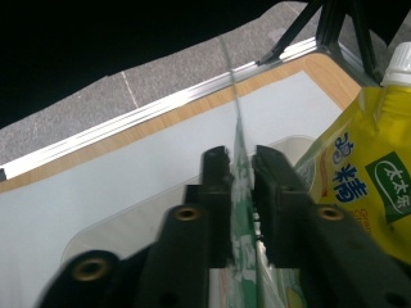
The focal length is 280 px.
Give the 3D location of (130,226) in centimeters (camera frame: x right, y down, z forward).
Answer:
(-6.6, 6.4, 24.9)

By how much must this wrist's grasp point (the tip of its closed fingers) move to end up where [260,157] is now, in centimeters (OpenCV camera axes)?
(0.7, -0.5, -0.7)

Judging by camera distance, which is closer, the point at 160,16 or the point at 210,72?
the point at 160,16

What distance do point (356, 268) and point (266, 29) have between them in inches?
62.96

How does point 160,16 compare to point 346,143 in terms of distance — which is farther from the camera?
point 160,16

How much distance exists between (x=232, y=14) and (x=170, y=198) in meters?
1.246

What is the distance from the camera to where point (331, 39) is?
132.9cm

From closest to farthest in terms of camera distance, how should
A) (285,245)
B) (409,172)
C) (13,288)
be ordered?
(285,245) < (409,172) < (13,288)

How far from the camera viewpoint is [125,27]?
1.077 metres

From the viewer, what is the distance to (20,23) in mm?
898

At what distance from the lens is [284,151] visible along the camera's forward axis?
255mm

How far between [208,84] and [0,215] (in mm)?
1072

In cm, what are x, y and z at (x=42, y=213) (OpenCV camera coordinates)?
(-19.8, 7.3, 34.7)

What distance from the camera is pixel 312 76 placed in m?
0.421

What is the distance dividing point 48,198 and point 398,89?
37.9 cm

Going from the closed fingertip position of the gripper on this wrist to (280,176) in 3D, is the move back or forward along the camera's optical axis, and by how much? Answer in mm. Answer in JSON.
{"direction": "back", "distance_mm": 28}

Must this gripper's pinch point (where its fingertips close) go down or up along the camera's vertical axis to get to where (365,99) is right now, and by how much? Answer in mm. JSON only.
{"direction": "up", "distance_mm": 40}

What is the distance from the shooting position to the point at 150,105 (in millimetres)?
1280

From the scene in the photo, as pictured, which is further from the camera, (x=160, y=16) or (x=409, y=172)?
(x=160, y=16)

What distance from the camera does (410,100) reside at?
13.1cm

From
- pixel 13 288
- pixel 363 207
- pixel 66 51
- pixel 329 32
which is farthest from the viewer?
pixel 329 32

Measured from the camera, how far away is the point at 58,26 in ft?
3.133

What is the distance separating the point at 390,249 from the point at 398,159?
0.044 meters

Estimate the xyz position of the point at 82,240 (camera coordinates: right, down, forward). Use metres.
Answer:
(-0.099, 0.070, 0.229)

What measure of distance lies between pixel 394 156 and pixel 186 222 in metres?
0.119

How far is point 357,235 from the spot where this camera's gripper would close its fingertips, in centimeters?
5.7

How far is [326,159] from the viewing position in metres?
0.191
